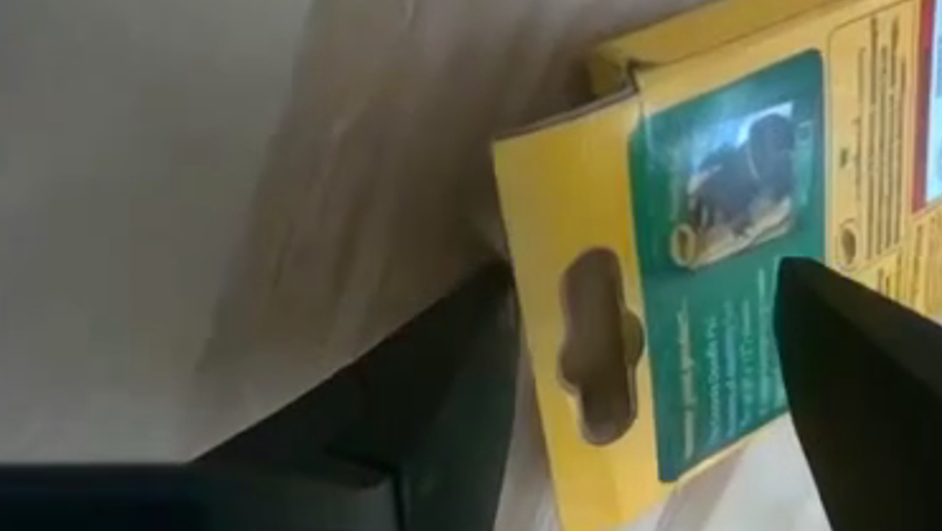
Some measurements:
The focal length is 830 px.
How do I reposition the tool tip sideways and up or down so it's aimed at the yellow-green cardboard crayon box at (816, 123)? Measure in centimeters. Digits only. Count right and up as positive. 2.2, 2.0
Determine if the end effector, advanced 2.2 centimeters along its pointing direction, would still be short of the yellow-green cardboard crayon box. Nope.
